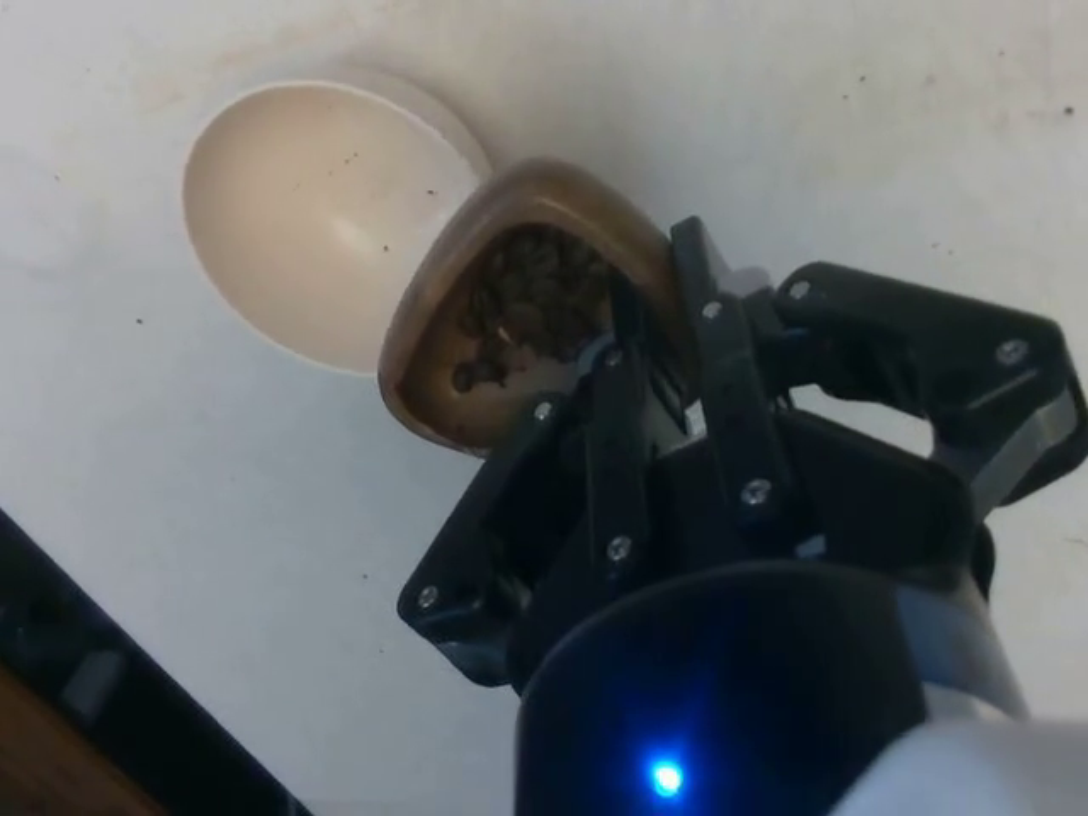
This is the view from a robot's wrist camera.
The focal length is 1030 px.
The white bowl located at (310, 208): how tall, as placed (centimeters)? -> 5.7 cm
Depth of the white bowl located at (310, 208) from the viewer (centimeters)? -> 41.6 cm
